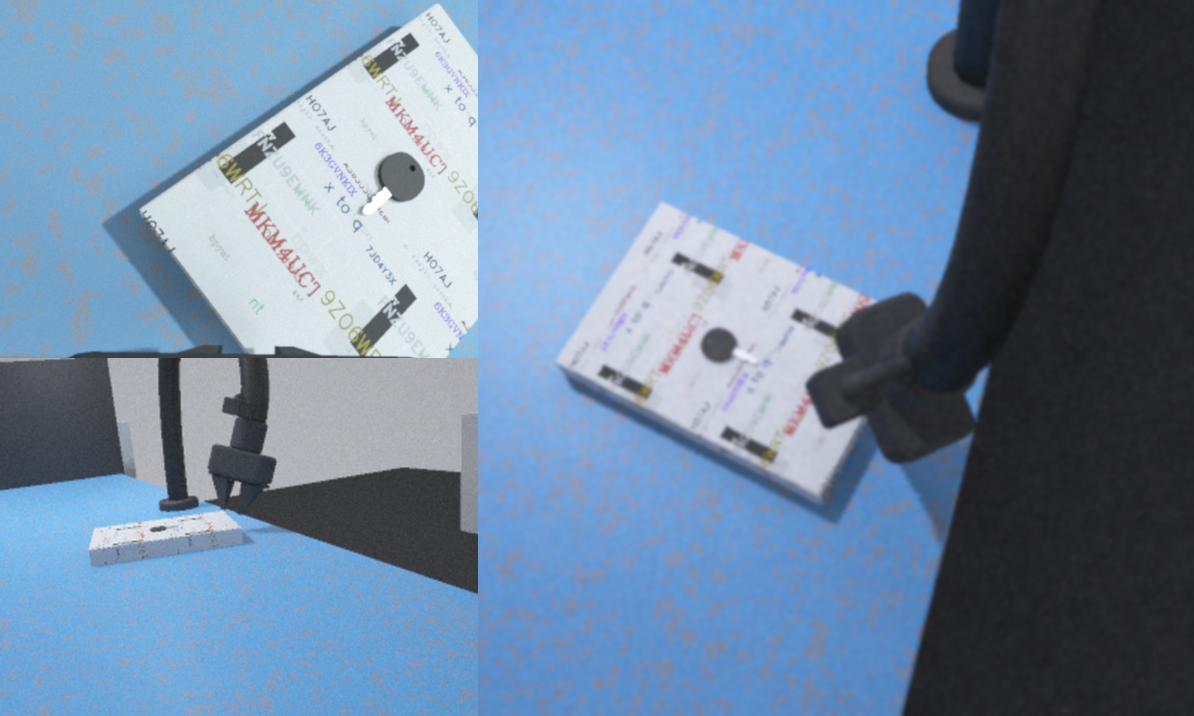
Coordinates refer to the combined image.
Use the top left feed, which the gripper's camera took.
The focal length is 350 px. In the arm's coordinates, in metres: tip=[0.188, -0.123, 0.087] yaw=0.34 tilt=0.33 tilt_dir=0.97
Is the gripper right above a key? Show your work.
Key: pixel (397, 180)
Going straight down, the gripper lands at: (230, 335)
Error right in the picture: about 0.086 m
Error up in the picture: about 0.083 m
Picture right, in the arm's axes = (cos(yaw), sin(yaw)) = (cos(0.34), sin(0.34)) = (0.943, 0.333)
Picture up, in the arm's axes = (-sin(yaw), cos(yaw)) = (-0.333, 0.943)
Move = error right * picture right + error up * picture up = 0.086 * (0.943, 0.333) + 0.083 * (-0.333, 0.943) = (0.053, 0.107) m
Goal = tip + move = (0.188, -0.123) + (0.053, 0.107) = (0.241, -0.016) m
Length of the move = sqrt(0.053^2 + 0.107^2) = 0.119 m
Lined up (within 0.02 m)? 0.119 >= 0.02, so no
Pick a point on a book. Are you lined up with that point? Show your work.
Book: pixel (314, 185)
Going straight down, the gripper lands at: (230, 335)
Error right in the picture: about 0.038 m
Error up in the picture: about 0.078 m
Picture right, in the arm's axes = (cos(yaw), sin(yaw)) = (cos(0.34), sin(0.34)) = (0.943, 0.333)
Picture up, in the arm's axes = (-sin(yaw), cos(yaw)) = (-0.333, 0.943)
Move = error right * picture right + error up * picture up = 0.038 * (0.943, 0.333) + 0.078 * (-0.333, 0.943) = (0.010, 0.086) m
Goal = tip + move = (0.188, -0.123) + (0.010, 0.086) = (0.198, -0.037) m
Length of the move = sqrt(0.010^2 + 0.086^2) = 0.087 m
Lined up (within 0.02 m)? 0.087 >= 0.02, so no
